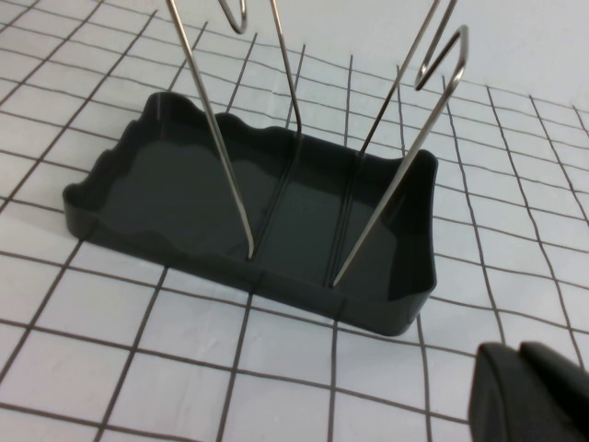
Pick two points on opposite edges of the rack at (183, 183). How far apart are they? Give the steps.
True size ≈ 21.4 cm
Edges: (128, 125), (434, 169)
Apparent size = √((434 − 128)² + (169 − 125)²) = 309 px
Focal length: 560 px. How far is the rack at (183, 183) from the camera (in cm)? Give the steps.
Distance = focal length × true size / apparent size = 560 × 21.4 / 309 = 38.8 cm
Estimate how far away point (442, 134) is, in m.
0.491
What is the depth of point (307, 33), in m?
0.546
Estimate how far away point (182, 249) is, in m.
0.304
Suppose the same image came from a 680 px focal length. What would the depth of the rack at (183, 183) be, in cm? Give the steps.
Distance = focal length × true size / apparent size = 680 × 21.4 / 309 = 47.1 cm
